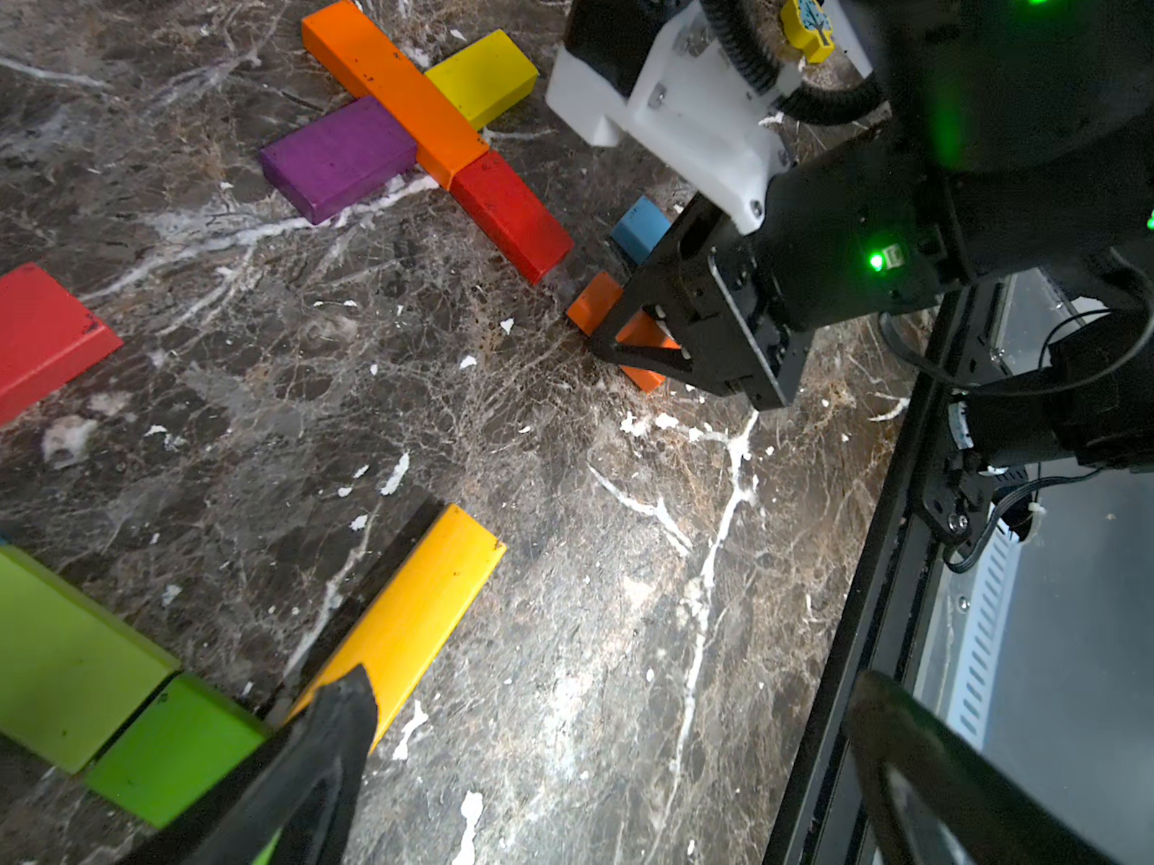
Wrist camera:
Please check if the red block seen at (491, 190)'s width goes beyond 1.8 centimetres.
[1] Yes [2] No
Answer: [1] Yes
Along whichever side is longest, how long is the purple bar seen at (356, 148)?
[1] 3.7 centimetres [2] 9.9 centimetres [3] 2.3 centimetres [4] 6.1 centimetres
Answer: [4] 6.1 centimetres
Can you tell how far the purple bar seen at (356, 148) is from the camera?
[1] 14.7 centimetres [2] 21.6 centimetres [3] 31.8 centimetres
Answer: [2] 21.6 centimetres
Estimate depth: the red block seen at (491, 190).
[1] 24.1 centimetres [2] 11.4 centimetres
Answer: [1] 24.1 centimetres
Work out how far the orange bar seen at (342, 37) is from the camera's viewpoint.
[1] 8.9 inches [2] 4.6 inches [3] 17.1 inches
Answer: [1] 8.9 inches
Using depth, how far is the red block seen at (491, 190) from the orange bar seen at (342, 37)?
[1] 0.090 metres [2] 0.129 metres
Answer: [1] 0.090 metres
